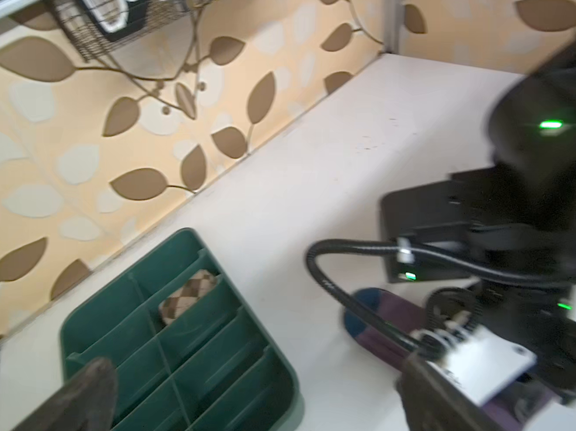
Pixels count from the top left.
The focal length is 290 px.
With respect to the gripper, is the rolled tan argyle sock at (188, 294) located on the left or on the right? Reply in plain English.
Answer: To bring the tool in line with the rolled tan argyle sock at (188, 294), nudge it left.
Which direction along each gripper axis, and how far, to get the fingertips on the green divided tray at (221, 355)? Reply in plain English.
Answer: Using the gripper's own axes, the move from the fingertips to the green divided tray at (221, 355) is 4.6 cm left, 24.6 cm down and 20.2 cm forward.
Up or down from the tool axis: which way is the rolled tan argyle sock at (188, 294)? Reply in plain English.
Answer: In the gripper's frame, the vertical direction toward the rolled tan argyle sock at (188, 294) is down.
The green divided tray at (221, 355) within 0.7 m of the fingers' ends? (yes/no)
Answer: Yes
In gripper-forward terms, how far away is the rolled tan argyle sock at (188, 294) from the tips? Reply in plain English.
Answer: Counting only the direction the gripper points, the rolled tan argyle sock at (188, 294) is ahead of the jaw tips by 26.7 cm.
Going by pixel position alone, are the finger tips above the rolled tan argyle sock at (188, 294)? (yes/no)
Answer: No.
